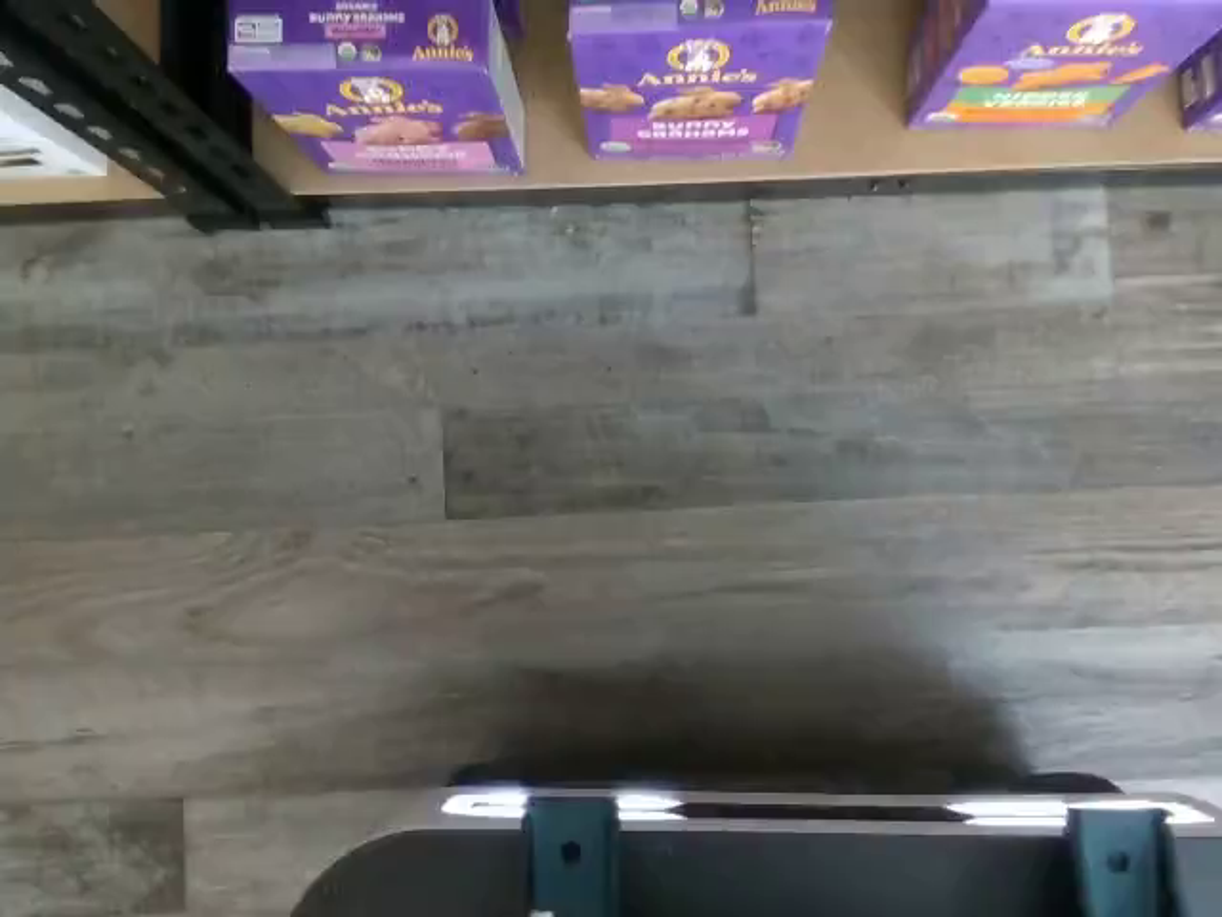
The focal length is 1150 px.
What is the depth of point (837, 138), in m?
0.80
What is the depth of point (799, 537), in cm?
85.1
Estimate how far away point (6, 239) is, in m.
0.89
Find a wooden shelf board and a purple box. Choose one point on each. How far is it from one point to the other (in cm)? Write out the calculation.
Wooden shelf board: at (854, 134), depth ≈ 80.3 cm
Purple box: at (680, 77), depth ≈ 65.9 cm
Gap in the image plane ≈ 12.8 cm
Depth gap = 80.3 - 65.9 = 14.4 cm
Total distance = sqrt(gap in the image plane^2 + depth gap^2) = sqrt(12.8^2 + 14.4^2) = 19.3 cm
